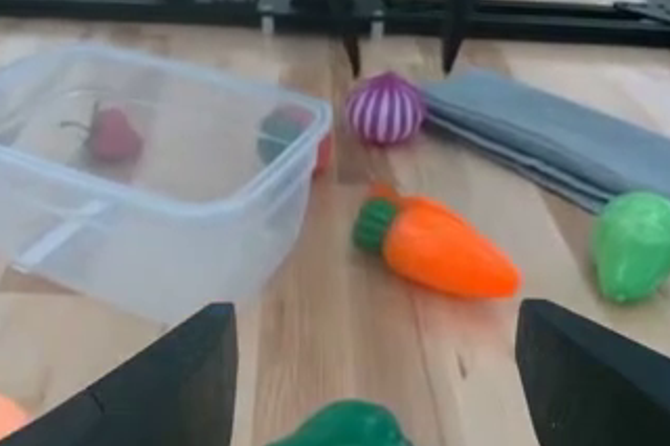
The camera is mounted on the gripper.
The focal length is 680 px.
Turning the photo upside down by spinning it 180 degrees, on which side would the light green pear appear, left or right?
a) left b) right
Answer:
a)
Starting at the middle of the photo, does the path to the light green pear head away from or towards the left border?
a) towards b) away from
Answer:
b)
